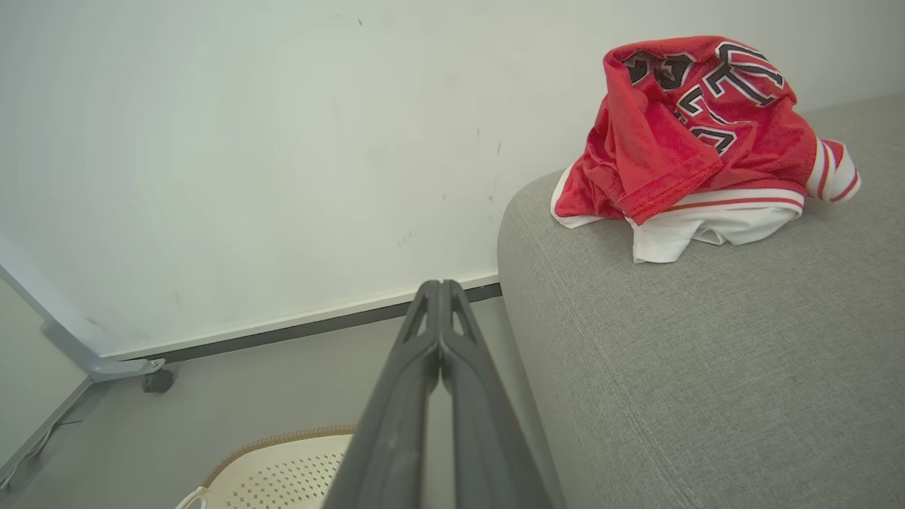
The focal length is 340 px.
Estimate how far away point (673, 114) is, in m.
0.291
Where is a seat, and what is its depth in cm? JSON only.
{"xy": [672, 367], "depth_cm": 22.5}
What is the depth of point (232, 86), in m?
0.555
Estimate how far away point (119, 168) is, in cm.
61.7
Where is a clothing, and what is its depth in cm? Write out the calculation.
Location: (696, 145)
Edges: (666, 39), (717, 244)
Span in the image = √((717 − 666)² + (244 − 39)²) = 211 px
Physical span ≈ 17.2 cm
Depth = focal length × physical span / span in the image = 340 × 17.2 / 211 = 27.7 cm
